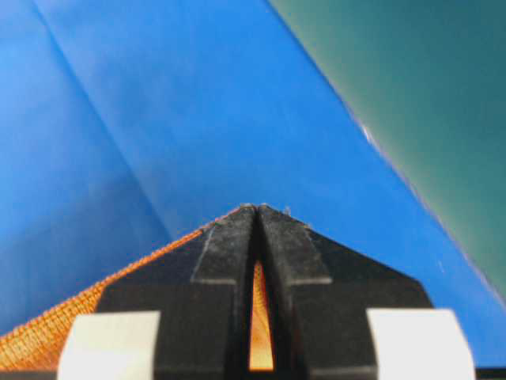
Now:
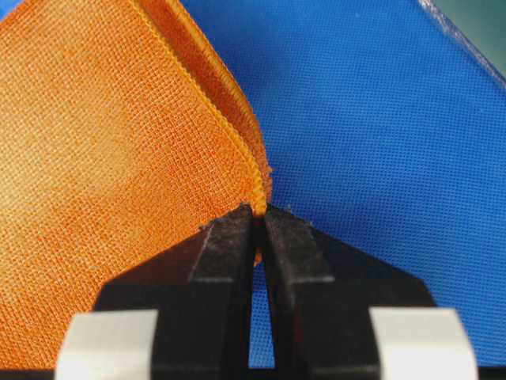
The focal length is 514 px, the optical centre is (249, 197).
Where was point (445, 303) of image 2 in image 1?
hidden
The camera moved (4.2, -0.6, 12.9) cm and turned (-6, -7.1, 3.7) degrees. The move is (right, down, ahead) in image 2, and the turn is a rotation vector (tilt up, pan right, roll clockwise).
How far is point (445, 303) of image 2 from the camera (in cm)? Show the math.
Same point in image 1: hidden, so can't triangulate
Estimated depth ≈ 19.1 cm
